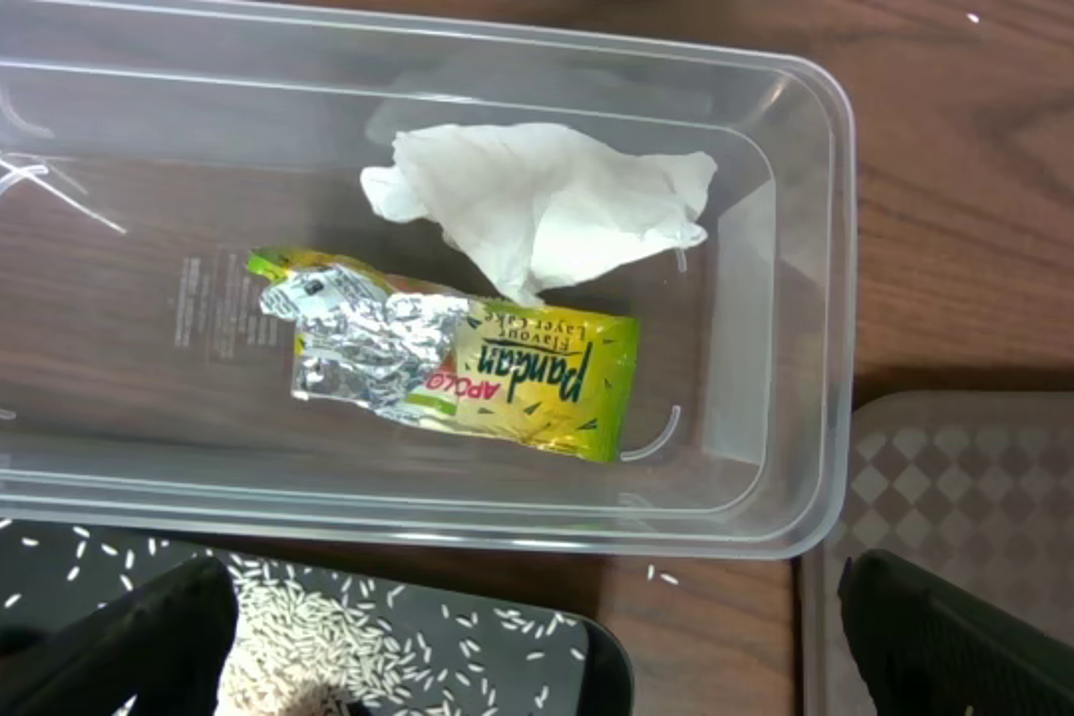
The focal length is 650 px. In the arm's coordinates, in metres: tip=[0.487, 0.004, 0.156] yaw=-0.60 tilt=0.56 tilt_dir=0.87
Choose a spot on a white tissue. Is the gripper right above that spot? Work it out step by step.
White tissue: pixel (555, 207)
Where the gripper would land: (518, 522)
Error right in the picture ≈ 0.012 m
Error up in the picture ≈ 0.094 m
Picture right, in the arm's axes = (cos(yaw), sin(yaw)) = (cos(-0.60), sin(-0.60)) = (0.825, -0.565)
Picture up, in the arm's axes = (-sin(yaw), cos(yaw)) = (0.565, 0.825)
Move = error right × picture right + error up × picture up = 0.012 × (0.825, -0.565) + 0.094 × (0.565, 0.825) = (0.063, 0.071) m
Goal = tip + move = (0.487, 0.004) + (0.063, 0.071) = (0.550, 0.075) m
Length of the move = √(0.063² + 0.071²) = 0.095 m
Lined up (within 0.02 m)? 0.095 ≥ 0.02, so no
